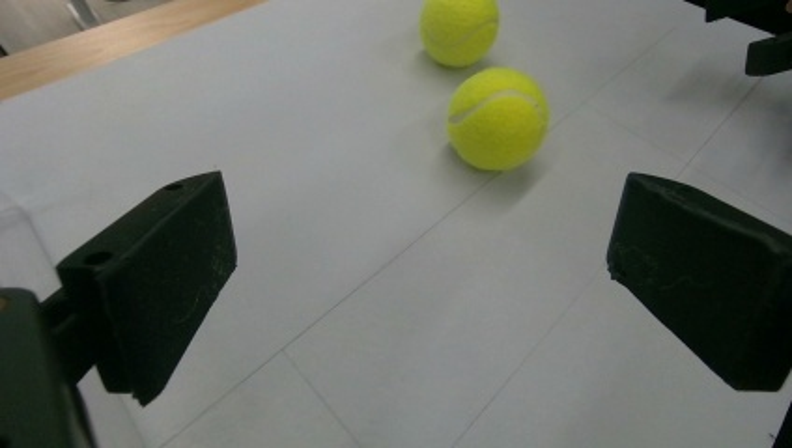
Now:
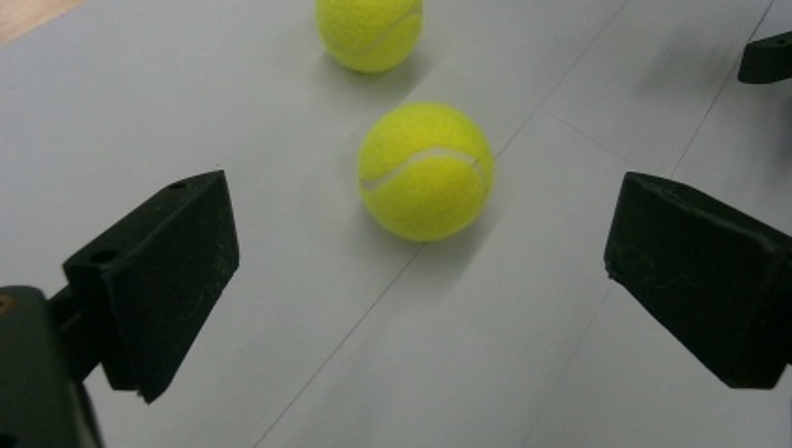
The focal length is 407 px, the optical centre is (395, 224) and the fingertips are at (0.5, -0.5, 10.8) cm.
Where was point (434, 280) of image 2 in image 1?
[496, 204]
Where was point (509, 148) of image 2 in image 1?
[558, 127]
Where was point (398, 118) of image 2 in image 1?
[483, 74]
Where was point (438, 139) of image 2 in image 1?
[512, 84]
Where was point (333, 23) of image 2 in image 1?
[434, 23]
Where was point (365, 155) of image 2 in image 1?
[455, 99]
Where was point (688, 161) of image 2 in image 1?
[705, 152]
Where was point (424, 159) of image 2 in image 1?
[501, 97]
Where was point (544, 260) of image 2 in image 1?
[583, 202]
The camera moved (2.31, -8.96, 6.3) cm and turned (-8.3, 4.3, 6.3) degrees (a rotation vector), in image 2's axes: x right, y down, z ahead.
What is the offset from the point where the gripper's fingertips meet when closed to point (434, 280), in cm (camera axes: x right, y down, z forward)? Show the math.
Match in image 1: (496, 204)
Lens distortion: small
With the camera's turn undone = (496, 204) rotated by (8.3, -4.3, -6.3) degrees = (460, 135)
Disparity in y = 135 − 280 = -145 px
Pixels from centre = 135 − 224 = -89 px
Depth = (focal length × move down − pixels from centre × move ahead) / disparity = (407 × (-8.96) − (-89) × 6.3) / (-145) = (-3646.72 − (-560.7)) / (-145) = -3086.02 / (-145) = 21.3 cm
Right of the camera = (x − centre x) × depth / focal length = (434 − 395) × 21.3 / 407 = 2.0 cm
Down from the camera = (y − centre y) × depth / focal length = (280 − 224) × 21.3 / 407 = 2.9 cm
Offset = (right, down, depth) − fingertips = (2.0, 2.9, 21.3) − (0.5, -0.5, 10.8) = (1.5, 3.4, 10.5) cm
Between the fingers? no
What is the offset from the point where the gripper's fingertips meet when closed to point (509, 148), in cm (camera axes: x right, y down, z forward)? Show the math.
Match in image 1: (558, 127)
Lens distortion: small
With the camera's turn undone = (558, 127) rotated by (8.3, -4.3, -6.3) degrees = (516, 49)
Disparity in y = 49 − 148 = -99 px
Pixels from centre = 49 − 224 = -175 px
Depth = (focal length × move down − pixels from centre × move ahead) / disparity = (407 × (-8.96) − (-175) × 6.3) / (-99) = (-3646.72 − (-1102.5)) / (-99) = -2544.22 / (-99) = 25.7 cm
Right of the camera = (x − centre x) × depth / focal length = (509 − 395) × 25.7 / 407 = 7.2 cm
Down from the camera = (y − centre y) × depth / focal length = (148 − 224) × 25.7 / 407 = -4.8 cm
Offset = (right, down, depth) − fingertips = (7.2, -4.8, 25.7) − (0.5, -0.5, 10.8) = (6.7, -4.3, 14.9) cm
Between the fingers? no
